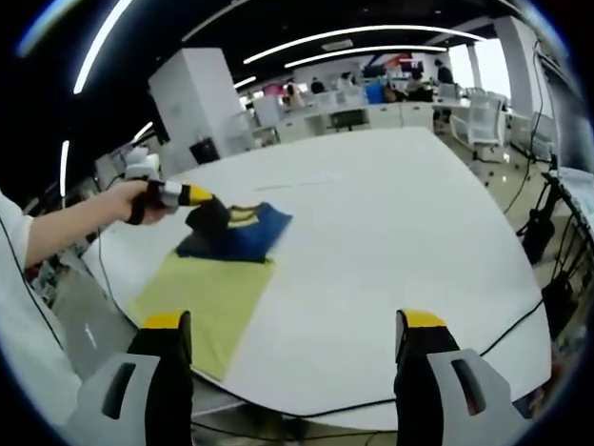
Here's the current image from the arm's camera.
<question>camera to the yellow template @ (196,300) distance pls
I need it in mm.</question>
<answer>349</answer>
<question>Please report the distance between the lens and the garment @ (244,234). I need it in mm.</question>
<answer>483</answer>
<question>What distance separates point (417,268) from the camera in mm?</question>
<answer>276</answer>
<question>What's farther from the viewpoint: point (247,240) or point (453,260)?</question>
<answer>point (247,240)</answer>
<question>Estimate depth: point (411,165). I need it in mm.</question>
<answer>549</answer>
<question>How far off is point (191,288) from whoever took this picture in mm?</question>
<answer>382</answer>
